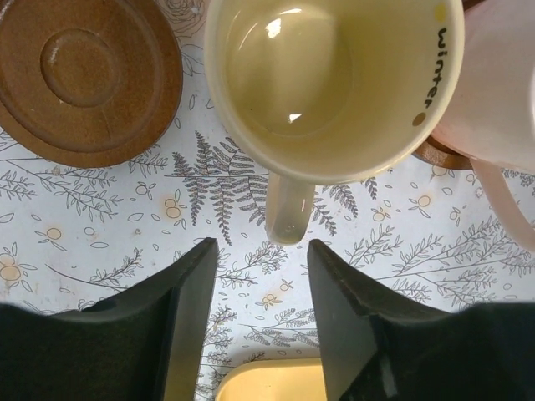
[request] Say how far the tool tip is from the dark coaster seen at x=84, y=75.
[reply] around 5.4 inches
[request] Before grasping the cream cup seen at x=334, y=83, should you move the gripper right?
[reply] yep
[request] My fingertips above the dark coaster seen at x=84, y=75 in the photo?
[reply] nope
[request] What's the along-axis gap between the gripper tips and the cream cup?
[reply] around 3.7 inches
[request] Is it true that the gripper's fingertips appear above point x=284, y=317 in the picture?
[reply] yep
